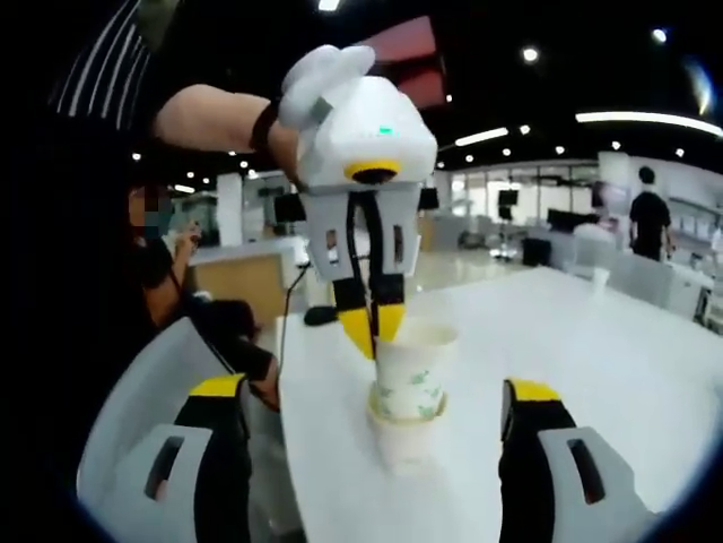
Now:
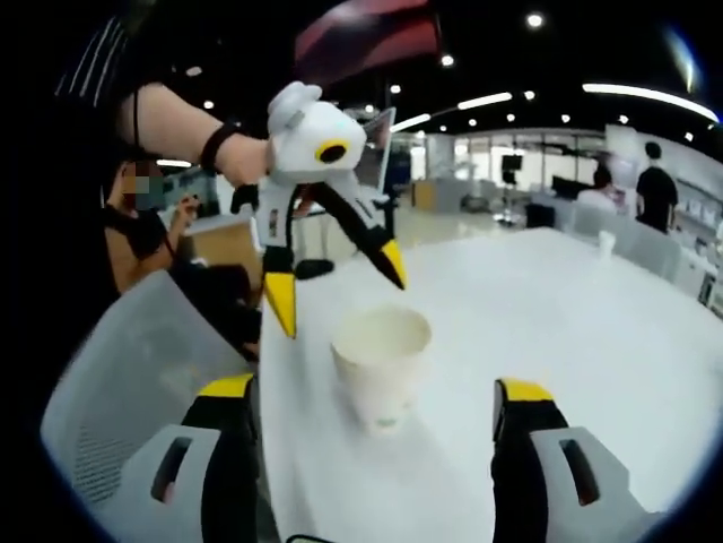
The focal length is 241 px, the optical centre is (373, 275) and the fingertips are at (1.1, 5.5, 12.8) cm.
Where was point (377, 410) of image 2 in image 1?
[401, 451]
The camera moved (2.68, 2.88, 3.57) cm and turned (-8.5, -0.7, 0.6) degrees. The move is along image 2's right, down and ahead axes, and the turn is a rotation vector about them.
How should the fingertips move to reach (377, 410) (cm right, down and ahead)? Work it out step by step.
Same point in image 1: (401, 451)
Lens distortion: too large to triangulate
Estimated depth: about 15.9 cm
Right of the camera: about 0.3 cm
Down from the camera: about 10.0 cm
Offset = (right, down, depth) - fingertips = (0.3, 10.0, 15.9) - (1.1, 5.5, 12.8) = (-0.8, 4.5, 3.1) cm
Would closing now pinch that exact spot? no
